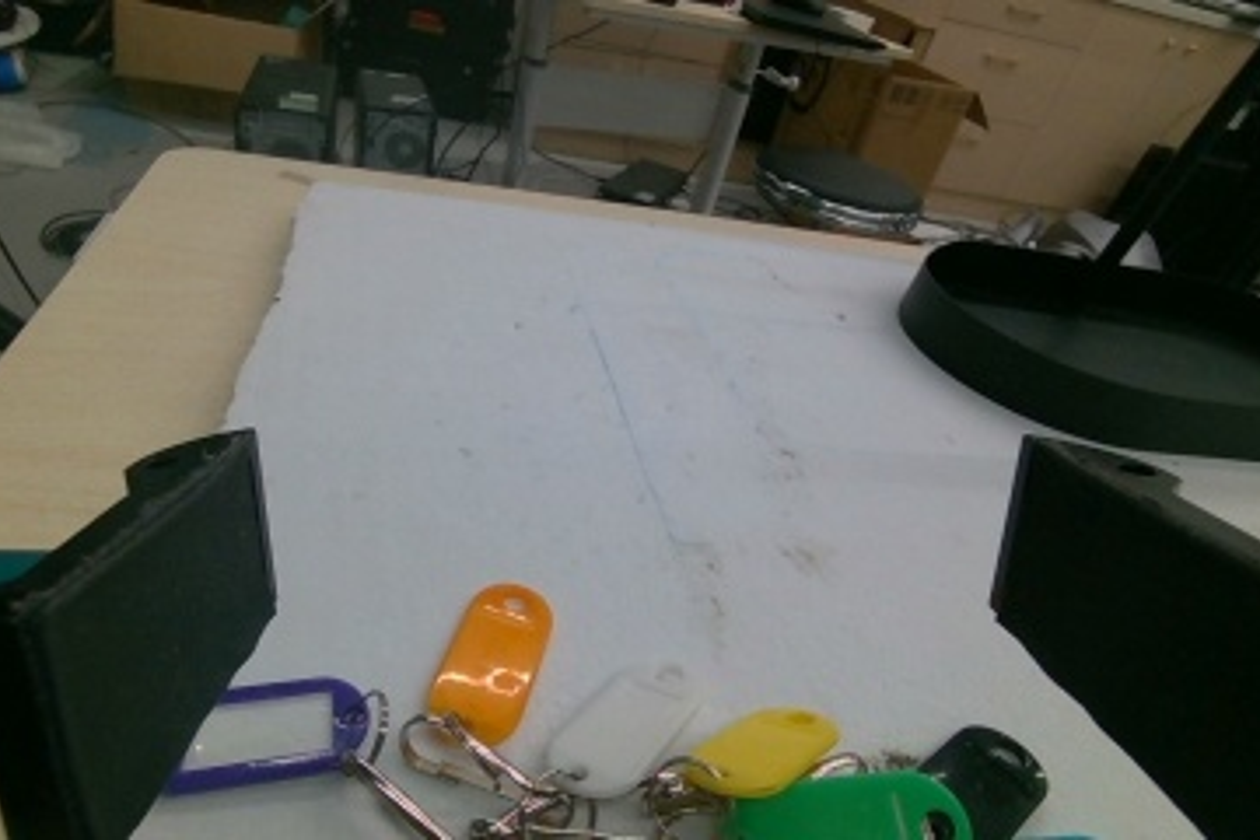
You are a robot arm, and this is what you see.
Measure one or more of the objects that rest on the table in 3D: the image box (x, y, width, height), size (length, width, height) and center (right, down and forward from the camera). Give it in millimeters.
1. yellow key tag: [686, 707, 154, 91]; [45, 17, 21]; [29, 75, 171] mm

